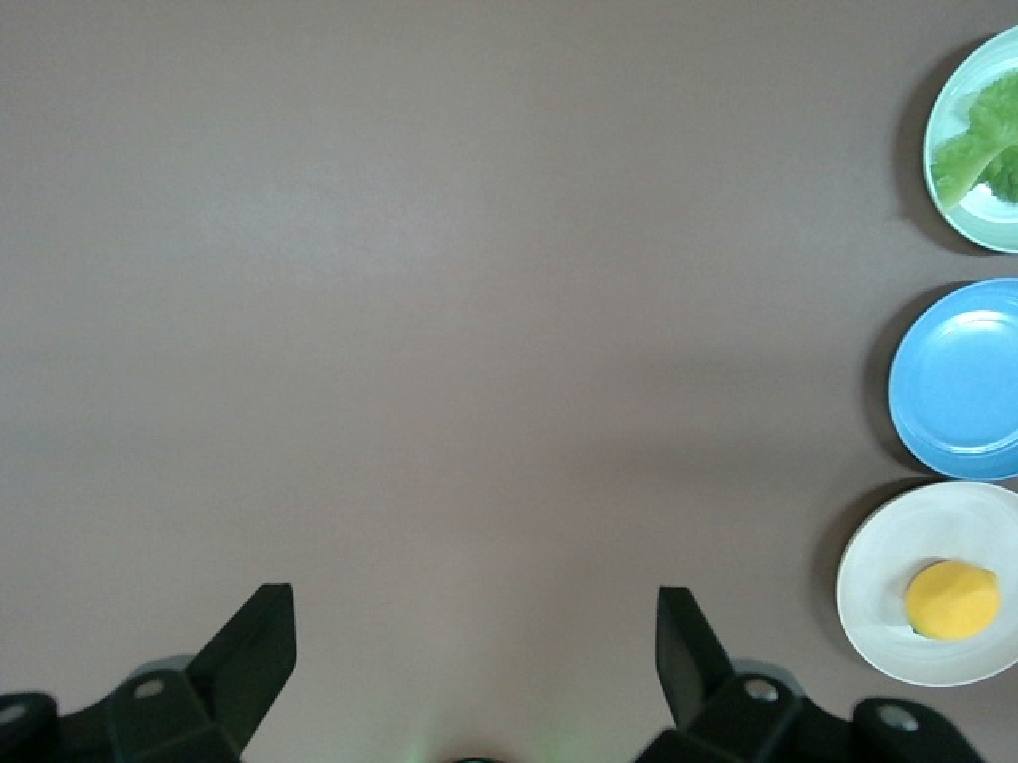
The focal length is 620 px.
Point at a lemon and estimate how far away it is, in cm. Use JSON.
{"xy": [951, 598], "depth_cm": 59.9}
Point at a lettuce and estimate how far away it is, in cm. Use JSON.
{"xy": [979, 143], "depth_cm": 55.8}
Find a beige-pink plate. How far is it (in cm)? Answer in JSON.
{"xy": [880, 584], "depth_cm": 64.3}
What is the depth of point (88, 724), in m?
0.102
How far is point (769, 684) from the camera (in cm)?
10.5
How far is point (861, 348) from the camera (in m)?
0.610
